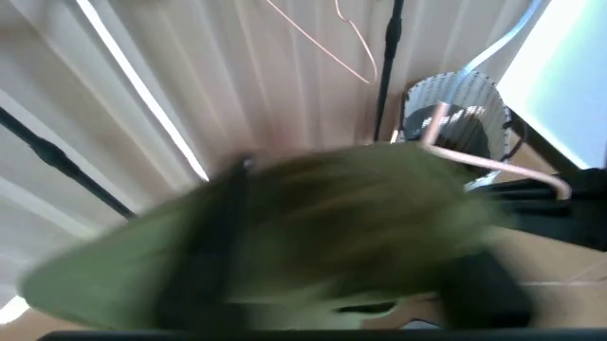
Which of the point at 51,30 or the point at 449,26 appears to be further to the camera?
the point at 449,26

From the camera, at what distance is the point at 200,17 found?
678 millimetres

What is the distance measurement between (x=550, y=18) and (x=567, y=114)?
0.38 metres

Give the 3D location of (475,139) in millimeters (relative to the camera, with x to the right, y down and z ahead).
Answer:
(662, -114, 1198)

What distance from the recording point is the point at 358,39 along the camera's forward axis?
0.92 meters

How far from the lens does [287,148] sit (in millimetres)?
1209

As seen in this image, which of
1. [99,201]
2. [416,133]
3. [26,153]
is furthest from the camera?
[416,133]

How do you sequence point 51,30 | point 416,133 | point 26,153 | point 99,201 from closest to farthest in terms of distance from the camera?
point 51,30
point 26,153
point 99,201
point 416,133

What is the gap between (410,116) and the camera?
1.19m

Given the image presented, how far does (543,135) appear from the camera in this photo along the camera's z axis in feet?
4.47

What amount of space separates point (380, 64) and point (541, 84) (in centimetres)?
78.7

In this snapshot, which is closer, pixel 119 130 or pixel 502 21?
pixel 119 130

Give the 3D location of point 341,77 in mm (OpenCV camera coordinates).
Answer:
(126, -303, 1024)

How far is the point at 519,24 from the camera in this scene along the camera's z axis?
119.7 cm

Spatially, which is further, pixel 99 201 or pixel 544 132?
pixel 544 132

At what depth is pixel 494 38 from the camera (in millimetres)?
1208

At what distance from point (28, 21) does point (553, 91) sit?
5.505 ft

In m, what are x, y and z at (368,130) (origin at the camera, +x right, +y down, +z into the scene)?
(0.278, -0.168, 1.336)

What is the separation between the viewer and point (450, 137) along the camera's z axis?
1292mm

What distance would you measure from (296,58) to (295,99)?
15.7cm

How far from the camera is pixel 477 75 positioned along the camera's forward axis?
110.9 centimetres

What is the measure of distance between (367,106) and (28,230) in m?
1.21

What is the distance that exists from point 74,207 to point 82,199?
34 mm
